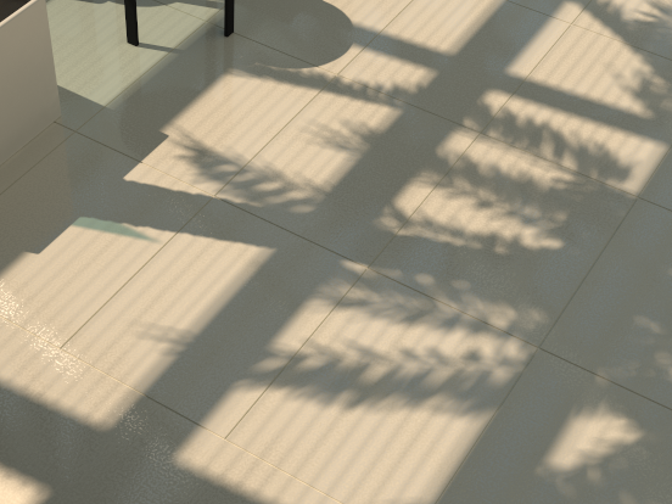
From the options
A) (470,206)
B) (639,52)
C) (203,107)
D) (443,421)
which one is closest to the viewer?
(443,421)

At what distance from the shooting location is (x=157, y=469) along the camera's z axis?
3920 millimetres

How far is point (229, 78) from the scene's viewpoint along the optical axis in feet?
18.7

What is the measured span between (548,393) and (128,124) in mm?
2450

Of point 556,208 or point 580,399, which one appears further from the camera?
point 556,208

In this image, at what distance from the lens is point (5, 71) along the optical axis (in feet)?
16.0

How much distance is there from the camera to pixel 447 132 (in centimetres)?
553

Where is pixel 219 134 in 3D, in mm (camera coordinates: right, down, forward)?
(-575, -565, 5374)

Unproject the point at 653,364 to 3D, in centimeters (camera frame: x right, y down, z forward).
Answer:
(131, 47, 453)

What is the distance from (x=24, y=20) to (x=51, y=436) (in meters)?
1.95

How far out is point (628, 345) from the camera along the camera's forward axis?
4.60 meters

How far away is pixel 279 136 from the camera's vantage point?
539 centimetres

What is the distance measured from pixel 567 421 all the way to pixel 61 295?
85.4 inches

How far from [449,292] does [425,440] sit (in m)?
0.82

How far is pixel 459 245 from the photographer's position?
4.95m

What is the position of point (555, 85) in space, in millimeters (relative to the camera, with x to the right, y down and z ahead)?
(1120, -827, 5868)

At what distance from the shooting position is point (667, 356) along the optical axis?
4.57 m

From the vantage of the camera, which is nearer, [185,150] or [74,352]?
[74,352]

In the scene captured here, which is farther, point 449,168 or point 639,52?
point 639,52

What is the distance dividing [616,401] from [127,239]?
2213 millimetres

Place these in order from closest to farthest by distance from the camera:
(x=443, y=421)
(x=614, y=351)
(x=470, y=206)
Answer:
(x=443, y=421)
(x=614, y=351)
(x=470, y=206)

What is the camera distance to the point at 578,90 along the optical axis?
5.85 m

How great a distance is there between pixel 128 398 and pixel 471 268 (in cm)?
166
